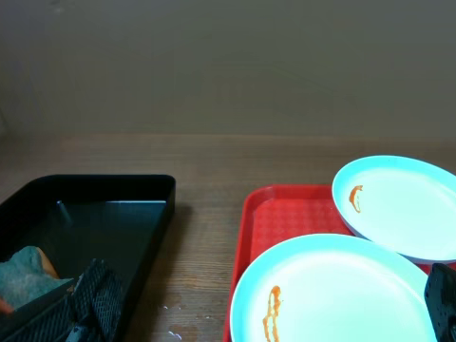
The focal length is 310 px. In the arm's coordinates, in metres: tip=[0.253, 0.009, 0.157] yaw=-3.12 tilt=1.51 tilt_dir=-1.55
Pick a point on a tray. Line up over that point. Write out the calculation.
Tray: pixel (89, 217)
Spot straight below the gripper: below the image
Offset right in the image ~ -0.225 m
Offset up in the image ~ 0.236 m
Image right, in the arm's axes = (cos(yaw), sin(yaw)) = (cos(-3.12), sin(-3.12)) = (-1.000, -0.022)
Image up, in the arm's axes = (-sin(yaw), cos(yaw)) = (0.022, -1.000)
Move = offset right * image right + offset up * image up = -0.225 * (-1.000, -0.022) + 0.236 * (0.022, -1.000) = (0.230, -0.231) m
New position = tip + move = (0.253, 0.009) + (0.230, -0.231) = (0.483, -0.222) m
Length of the move = sqrt(0.230**2 + (-0.231)**2) = 0.326 m
Lined up to begin with (within 0.02 m)? 0.326 >= 0.02, so no
